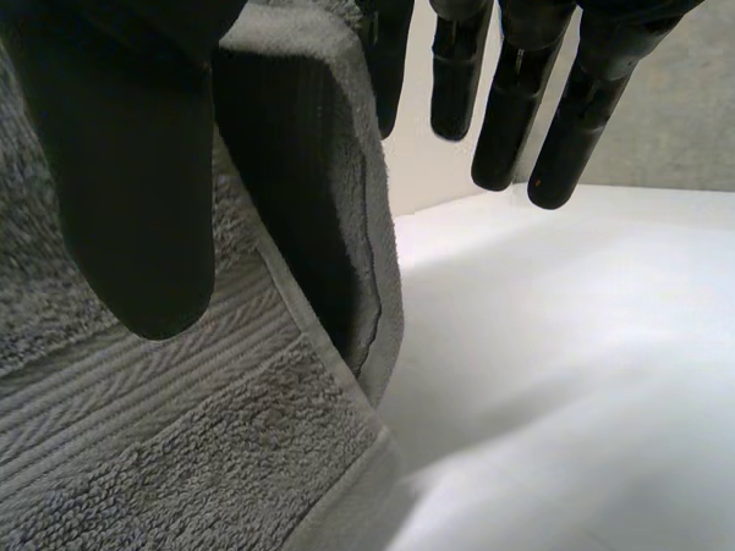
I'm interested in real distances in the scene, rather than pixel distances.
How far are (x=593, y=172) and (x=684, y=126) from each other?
145 mm

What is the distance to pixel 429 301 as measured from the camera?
0.426 metres

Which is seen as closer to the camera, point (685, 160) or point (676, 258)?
point (676, 258)

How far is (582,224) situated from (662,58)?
9.78 inches

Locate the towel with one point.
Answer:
(132,445)

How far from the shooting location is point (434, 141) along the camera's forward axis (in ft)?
2.518

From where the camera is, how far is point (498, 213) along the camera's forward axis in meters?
0.681

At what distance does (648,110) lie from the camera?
0.636 meters

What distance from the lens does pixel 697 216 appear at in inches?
20.40

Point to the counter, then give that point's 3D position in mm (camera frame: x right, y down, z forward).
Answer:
(596, 385), at (131, 63, 274)

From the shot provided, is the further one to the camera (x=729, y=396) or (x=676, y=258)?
(x=676, y=258)

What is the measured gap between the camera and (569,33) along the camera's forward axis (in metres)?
0.704

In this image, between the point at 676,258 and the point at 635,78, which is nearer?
the point at 676,258

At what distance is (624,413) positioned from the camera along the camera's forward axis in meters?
0.248

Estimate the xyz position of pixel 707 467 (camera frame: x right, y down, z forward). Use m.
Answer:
(0.147, 0.083, 0.206)

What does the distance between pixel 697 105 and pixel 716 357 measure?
1.488 ft

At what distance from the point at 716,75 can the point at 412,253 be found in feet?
1.364

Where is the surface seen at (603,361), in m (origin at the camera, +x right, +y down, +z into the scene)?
(0.145, 0.053, 0.294)

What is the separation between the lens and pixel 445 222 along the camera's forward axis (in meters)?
0.675
